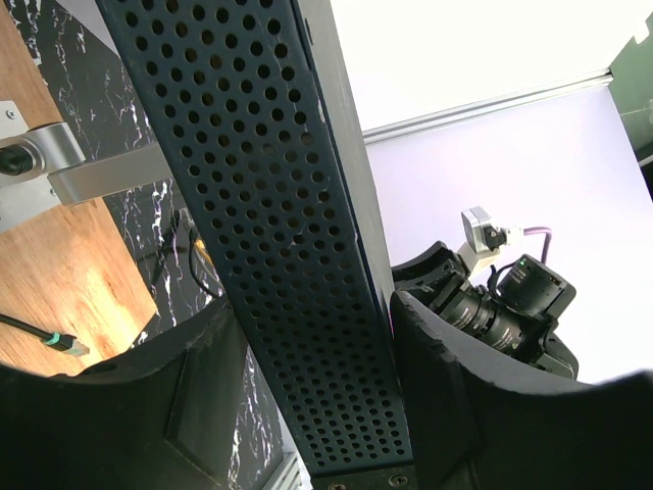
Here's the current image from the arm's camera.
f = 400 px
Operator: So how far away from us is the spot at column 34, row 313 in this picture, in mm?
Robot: Around 338mm.
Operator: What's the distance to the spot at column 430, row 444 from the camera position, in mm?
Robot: Around 98mm.
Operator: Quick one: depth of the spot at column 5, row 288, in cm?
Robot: 31.9cm.
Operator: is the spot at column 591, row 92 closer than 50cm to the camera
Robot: no
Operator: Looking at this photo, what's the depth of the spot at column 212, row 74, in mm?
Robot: About 89mm from the camera.
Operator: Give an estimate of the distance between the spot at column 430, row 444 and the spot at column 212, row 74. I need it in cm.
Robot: I get 10.2cm.
